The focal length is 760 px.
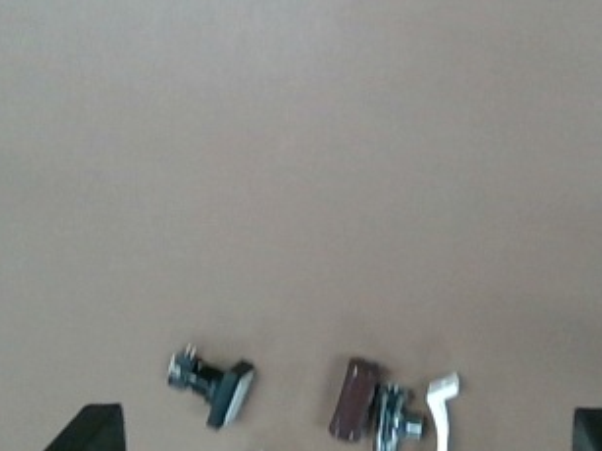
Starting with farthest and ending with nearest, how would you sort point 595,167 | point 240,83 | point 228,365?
point 228,365 > point 240,83 > point 595,167

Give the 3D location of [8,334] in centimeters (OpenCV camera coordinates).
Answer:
(-24.1, 8.9, 67.7)

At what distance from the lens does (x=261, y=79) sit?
0.601 metres

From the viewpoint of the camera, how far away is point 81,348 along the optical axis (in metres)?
0.668

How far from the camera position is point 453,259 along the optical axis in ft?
1.966

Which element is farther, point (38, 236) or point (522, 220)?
point (38, 236)

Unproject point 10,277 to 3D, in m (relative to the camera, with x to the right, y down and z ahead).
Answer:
(-0.238, 0.041, 0.667)

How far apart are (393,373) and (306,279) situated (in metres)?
0.104

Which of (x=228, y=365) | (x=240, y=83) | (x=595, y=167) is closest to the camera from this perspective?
(x=595, y=167)

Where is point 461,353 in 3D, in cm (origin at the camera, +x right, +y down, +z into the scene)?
(13.0, 10.3, 61.2)

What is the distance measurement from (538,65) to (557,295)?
0.596 feet

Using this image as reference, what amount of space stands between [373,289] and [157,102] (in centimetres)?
22.8

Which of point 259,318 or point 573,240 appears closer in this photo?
point 573,240

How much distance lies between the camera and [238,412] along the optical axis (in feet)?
2.144

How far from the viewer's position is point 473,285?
60.0cm

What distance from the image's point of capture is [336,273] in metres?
0.618

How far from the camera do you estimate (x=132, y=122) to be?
0.626m

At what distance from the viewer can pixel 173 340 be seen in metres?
0.652

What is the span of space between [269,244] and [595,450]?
49.9cm

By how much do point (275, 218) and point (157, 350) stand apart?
149mm

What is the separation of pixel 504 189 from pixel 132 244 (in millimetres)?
305

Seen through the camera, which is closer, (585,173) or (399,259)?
(585,173)

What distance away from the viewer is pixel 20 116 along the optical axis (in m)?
0.641
